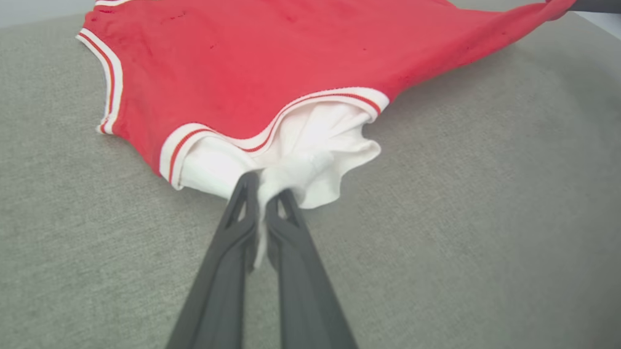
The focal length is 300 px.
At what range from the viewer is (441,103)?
0.28m

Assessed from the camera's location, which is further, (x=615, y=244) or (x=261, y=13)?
(x=261, y=13)

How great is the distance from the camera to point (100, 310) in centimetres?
14.9

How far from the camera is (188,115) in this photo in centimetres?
20.7

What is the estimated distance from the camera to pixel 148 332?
15.0 centimetres

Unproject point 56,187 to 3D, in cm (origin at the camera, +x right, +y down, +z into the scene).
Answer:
(-16.3, 0.9, 17.7)

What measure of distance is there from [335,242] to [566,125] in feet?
0.88

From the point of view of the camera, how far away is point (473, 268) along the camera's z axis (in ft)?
0.68

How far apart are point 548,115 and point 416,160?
0.544ft

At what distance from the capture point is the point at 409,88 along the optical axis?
0.934 feet

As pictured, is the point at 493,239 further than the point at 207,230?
Yes

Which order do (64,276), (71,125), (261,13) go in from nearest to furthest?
(64,276) → (71,125) → (261,13)

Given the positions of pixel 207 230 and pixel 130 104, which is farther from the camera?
pixel 130 104

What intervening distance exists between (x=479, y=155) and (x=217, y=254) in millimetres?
249

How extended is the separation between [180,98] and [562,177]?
318 mm

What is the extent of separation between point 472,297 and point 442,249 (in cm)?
3.2

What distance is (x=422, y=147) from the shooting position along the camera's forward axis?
0.818ft

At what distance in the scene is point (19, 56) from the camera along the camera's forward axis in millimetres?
245

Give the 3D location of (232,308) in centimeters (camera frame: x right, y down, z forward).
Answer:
(-1.6, 2.8, 6.3)

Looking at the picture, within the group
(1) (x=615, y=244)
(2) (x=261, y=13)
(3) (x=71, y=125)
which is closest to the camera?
(3) (x=71, y=125)

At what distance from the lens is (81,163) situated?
7.41 inches

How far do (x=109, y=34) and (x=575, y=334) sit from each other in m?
0.44

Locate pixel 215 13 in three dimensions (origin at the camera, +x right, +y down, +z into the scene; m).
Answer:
(-0.099, -0.170, 0.301)
